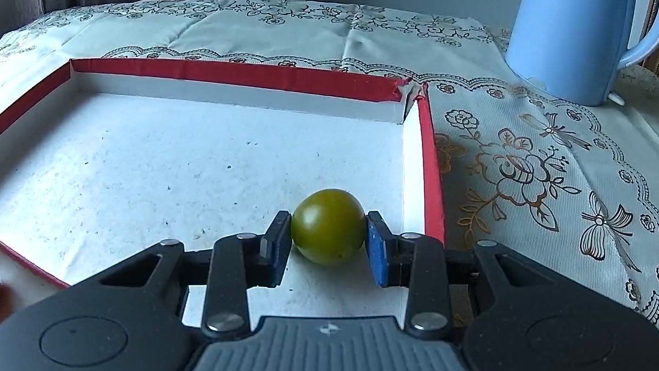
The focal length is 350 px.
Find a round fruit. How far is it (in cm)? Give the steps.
Pixel: (329, 222)
Opposite edges: (298, 247), (361, 205)
Span in the image = √((361 − 298)² + (247 − 205)²) = 76 px
Real span ≈ 2.9 cm
Depth = focal length × real span / span in the image = 350 × 2.9 / 76 = 13.4 cm
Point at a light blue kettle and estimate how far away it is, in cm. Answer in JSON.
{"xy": [575, 16], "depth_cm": 29.2}
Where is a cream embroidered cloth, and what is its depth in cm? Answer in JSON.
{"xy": [595, 193], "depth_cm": 20.4}
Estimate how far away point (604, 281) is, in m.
0.144
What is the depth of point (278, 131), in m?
0.241
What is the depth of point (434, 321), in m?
0.057
